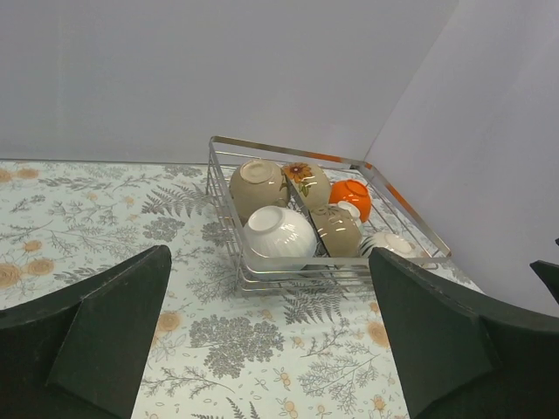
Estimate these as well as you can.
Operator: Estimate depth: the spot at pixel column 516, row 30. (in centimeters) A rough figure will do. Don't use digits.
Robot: seventy-three centimetres
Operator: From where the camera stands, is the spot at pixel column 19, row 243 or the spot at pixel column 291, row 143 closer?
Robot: the spot at pixel column 19, row 243
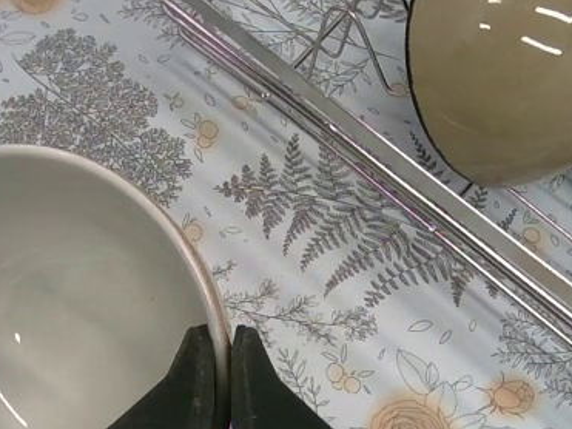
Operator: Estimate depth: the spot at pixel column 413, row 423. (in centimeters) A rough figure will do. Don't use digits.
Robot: thirty centimetres
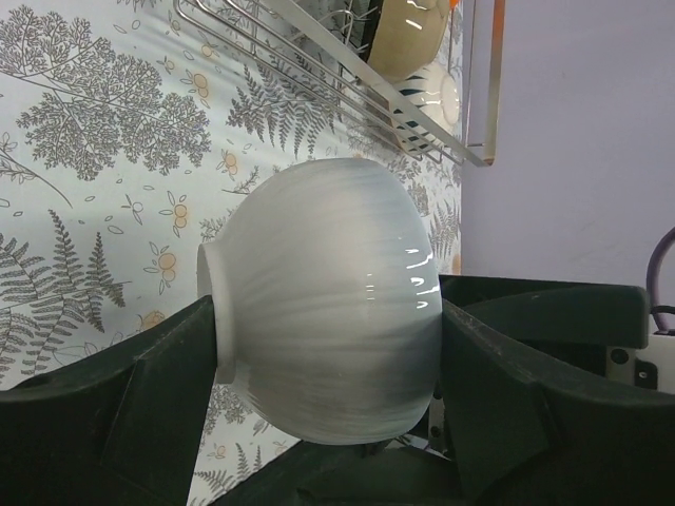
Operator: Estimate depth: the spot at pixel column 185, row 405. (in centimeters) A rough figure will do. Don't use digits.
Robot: eleven centimetres
